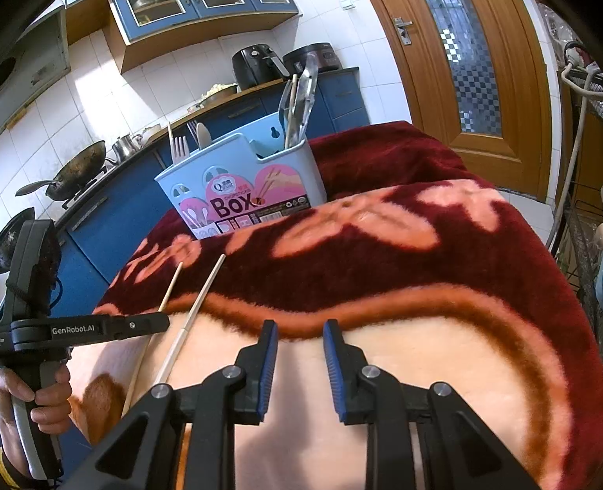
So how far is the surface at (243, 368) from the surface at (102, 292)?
~795mm

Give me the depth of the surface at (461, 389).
~76mm

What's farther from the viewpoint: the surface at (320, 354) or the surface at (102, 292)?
The surface at (102, 292)

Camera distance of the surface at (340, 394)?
~69mm

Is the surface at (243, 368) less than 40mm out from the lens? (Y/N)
N

